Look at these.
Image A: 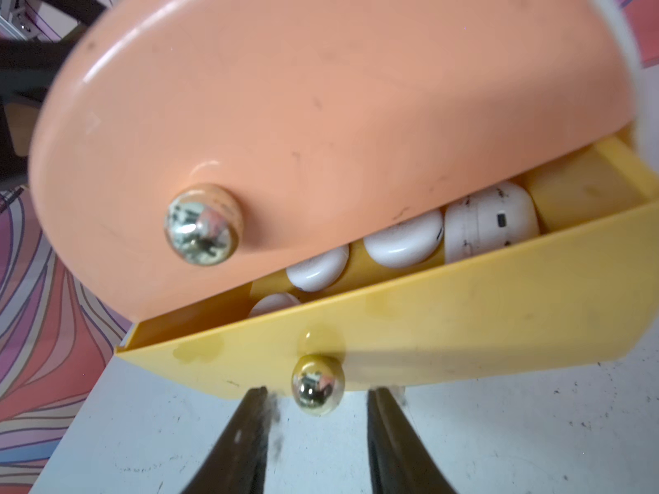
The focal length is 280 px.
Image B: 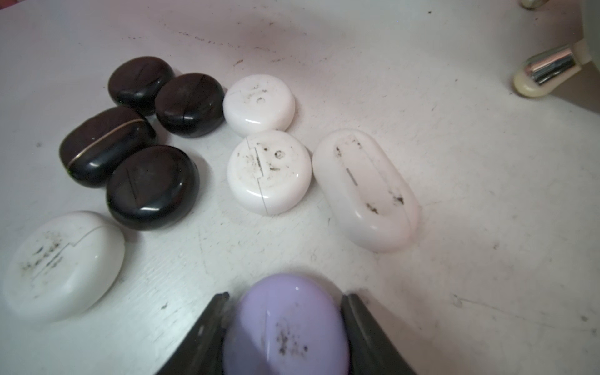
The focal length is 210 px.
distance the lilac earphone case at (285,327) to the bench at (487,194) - 13.0cm
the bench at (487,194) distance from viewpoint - 11.9cm
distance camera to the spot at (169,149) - 12.4cm
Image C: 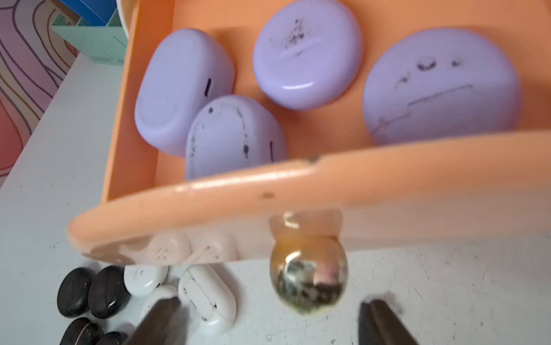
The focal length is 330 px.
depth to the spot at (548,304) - 23.1cm
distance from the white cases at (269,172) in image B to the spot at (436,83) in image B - 15.0cm
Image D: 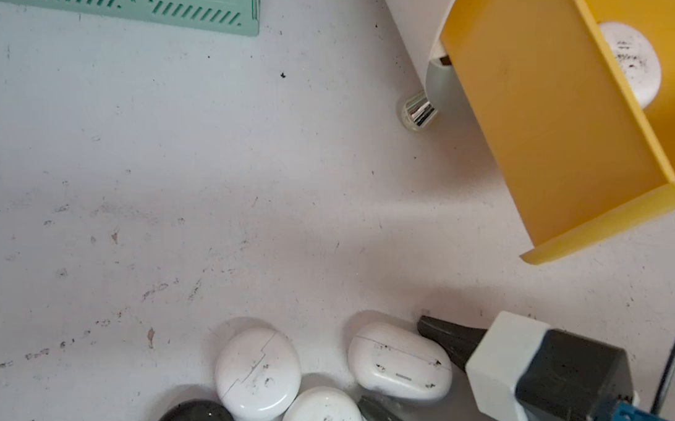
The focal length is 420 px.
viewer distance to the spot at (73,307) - 24.0cm
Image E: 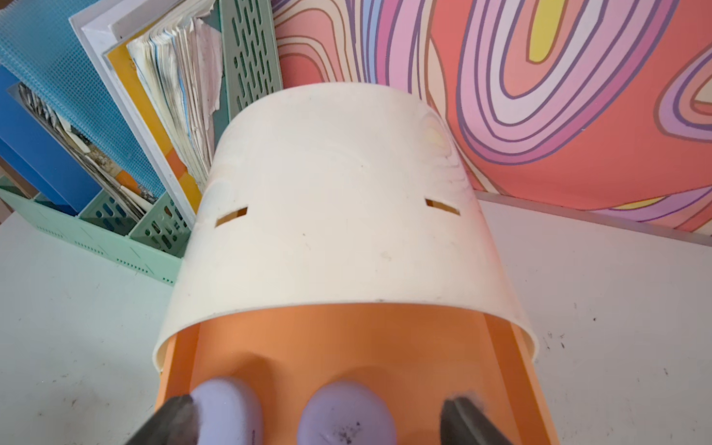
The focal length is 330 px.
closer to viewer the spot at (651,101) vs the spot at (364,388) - The spot at (364,388)
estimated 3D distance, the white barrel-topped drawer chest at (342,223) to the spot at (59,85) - 33.0cm
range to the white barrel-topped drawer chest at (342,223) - 16.1cm
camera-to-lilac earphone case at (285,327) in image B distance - 7.3cm
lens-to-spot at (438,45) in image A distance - 5.4cm
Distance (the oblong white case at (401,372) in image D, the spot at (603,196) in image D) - 14.1cm
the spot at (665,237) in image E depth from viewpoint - 48.4cm
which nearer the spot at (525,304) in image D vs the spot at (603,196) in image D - The spot at (603,196) in image D
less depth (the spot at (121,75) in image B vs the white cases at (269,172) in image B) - The white cases at (269,172) in image B
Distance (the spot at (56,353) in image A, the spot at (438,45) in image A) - 74.3cm
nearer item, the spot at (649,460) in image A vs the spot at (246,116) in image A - The spot at (246,116) in image A
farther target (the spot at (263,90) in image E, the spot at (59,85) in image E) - The spot at (263,90) in image E
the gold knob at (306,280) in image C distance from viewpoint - 9.3cm
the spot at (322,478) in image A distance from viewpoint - 22.6cm
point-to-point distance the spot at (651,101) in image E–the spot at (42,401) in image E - 75.9cm
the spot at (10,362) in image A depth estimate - 46.6cm
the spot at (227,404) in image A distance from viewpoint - 31.9cm
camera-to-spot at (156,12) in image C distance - 18.7cm
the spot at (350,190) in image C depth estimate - 6.3cm
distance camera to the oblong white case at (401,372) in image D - 23.8cm
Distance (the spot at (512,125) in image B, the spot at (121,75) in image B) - 27.6cm
